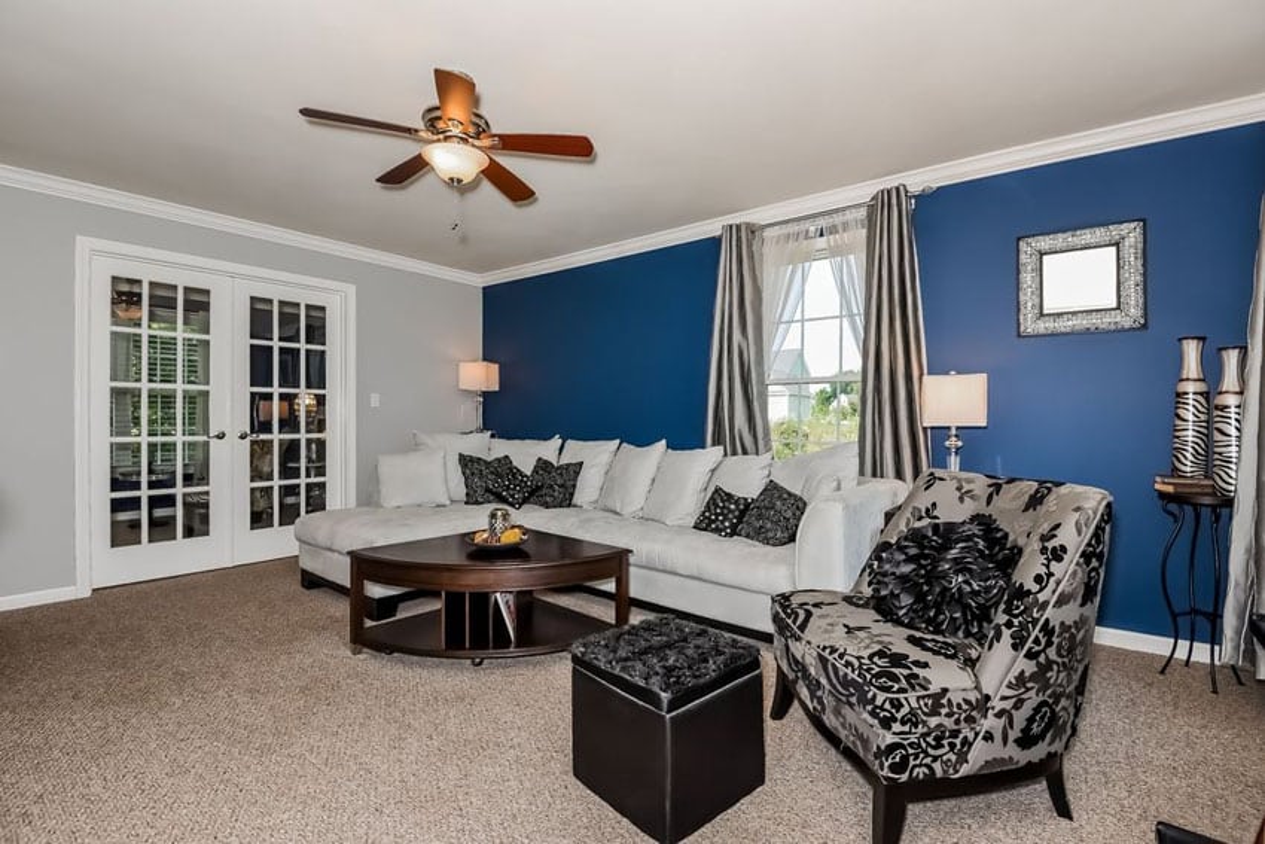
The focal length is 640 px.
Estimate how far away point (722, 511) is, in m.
3.611
